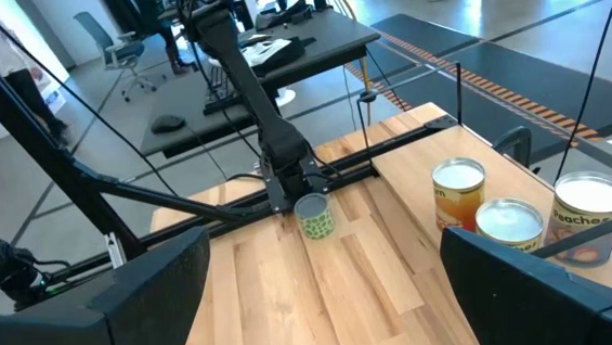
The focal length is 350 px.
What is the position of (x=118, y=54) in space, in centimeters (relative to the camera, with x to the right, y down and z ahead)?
(-214.6, -134.5, 396.1)

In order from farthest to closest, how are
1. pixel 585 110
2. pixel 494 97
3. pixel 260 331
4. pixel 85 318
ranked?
pixel 494 97 → pixel 585 110 → pixel 260 331 → pixel 85 318

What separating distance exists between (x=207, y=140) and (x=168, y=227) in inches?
12.79

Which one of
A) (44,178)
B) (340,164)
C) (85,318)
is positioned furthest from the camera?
(44,178)

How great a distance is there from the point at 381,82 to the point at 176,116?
2182 millimetres

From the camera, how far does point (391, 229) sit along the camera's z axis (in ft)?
2.043

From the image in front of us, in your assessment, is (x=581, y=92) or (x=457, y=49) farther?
(x=457, y=49)

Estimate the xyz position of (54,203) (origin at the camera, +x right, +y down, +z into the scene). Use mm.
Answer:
(-2048, 252, 2777)

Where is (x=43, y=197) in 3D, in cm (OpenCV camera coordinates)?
(-223.5, 21.7, 290.2)

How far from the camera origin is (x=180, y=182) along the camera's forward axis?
2.488m

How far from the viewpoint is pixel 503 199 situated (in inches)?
16.93

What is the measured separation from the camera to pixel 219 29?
605mm

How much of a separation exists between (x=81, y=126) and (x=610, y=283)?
4.685 m

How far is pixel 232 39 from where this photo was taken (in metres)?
0.616

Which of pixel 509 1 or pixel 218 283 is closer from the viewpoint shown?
pixel 218 283

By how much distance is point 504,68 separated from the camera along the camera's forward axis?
256.6cm

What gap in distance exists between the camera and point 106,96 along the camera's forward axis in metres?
4.195

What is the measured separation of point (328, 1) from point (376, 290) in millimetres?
1218

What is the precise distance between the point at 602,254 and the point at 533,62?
261.2 centimetres

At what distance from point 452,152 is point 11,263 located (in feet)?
2.927

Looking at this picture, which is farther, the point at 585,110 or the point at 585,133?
the point at 585,110

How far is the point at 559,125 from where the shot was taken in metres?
1.953

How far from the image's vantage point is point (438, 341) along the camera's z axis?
1.499ft
